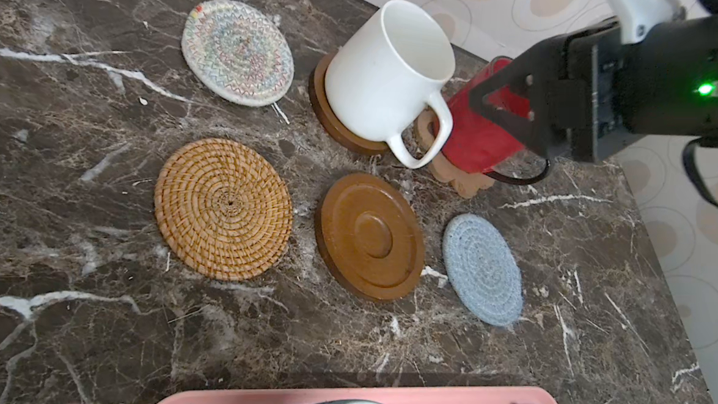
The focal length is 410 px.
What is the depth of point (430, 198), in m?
0.428
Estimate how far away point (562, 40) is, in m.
0.234
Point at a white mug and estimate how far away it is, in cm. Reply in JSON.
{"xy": [388, 73], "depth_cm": 33.6}
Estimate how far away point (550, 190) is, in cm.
54.6
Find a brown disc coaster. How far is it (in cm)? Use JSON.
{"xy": [368, 228], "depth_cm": 36.4}
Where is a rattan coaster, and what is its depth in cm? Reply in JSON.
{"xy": [221, 193], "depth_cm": 31.0}
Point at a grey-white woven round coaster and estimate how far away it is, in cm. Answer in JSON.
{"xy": [478, 257], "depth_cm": 41.9}
